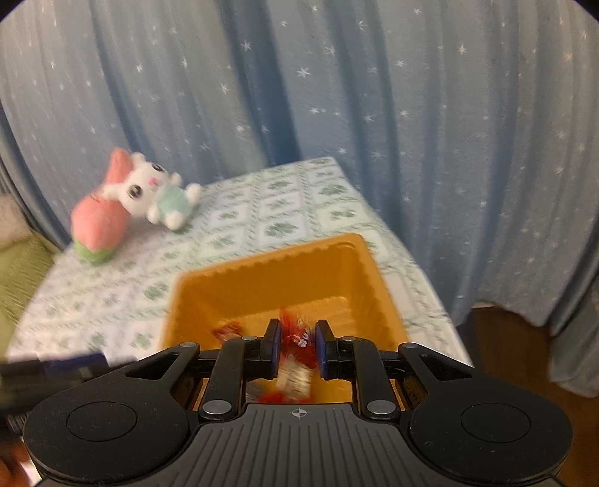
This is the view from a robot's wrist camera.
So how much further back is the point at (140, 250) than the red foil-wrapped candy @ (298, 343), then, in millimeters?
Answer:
It's 366 mm deeper.
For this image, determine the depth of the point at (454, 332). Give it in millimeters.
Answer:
It's about 248 mm away.
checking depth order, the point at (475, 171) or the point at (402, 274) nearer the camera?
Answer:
The point at (402, 274), by the look of it.
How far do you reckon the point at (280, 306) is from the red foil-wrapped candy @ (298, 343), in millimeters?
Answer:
It's about 189 mm.
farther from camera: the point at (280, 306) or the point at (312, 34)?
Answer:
The point at (312, 34), by depth.
